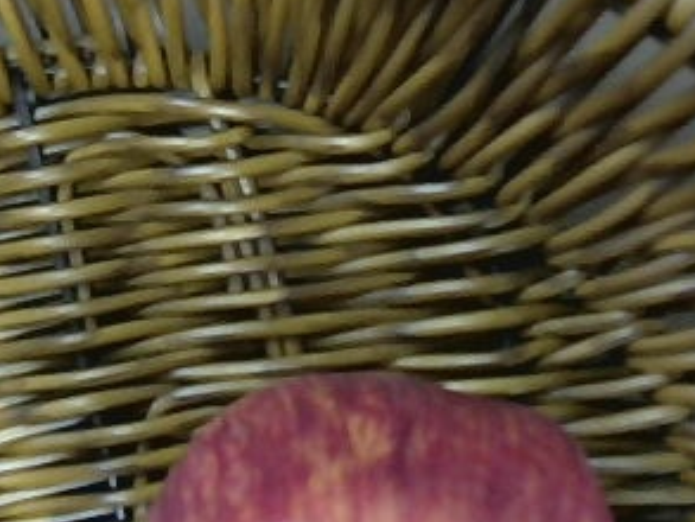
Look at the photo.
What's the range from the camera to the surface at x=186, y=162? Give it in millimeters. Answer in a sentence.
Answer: The surface at x=186, y=162 sits 176mm from the camera.
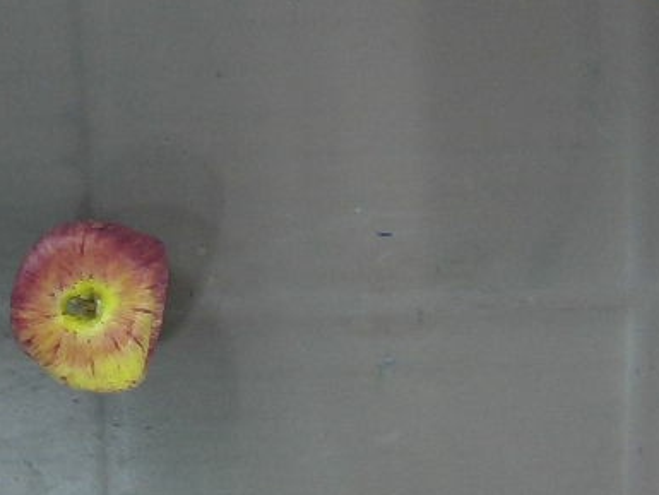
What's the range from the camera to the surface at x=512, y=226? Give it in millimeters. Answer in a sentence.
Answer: The surface at x=512, y=226 sits 367mm from the camera.
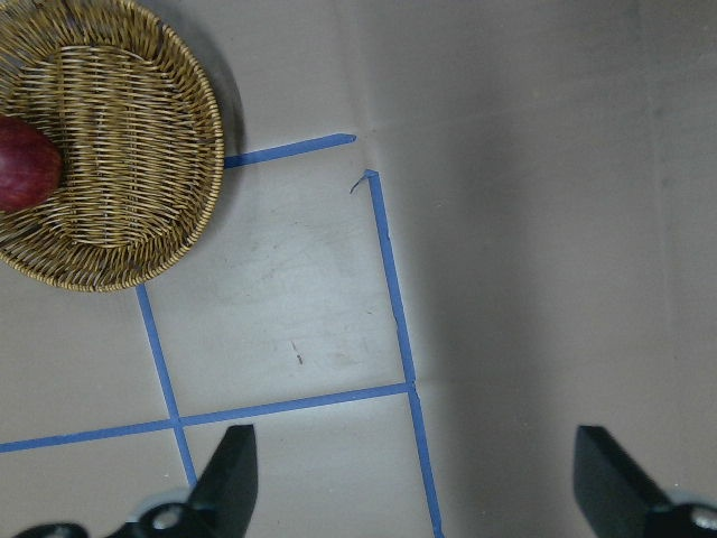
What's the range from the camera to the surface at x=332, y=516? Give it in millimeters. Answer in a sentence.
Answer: The surface at x=332, y=516 sits 530mm from the camera.
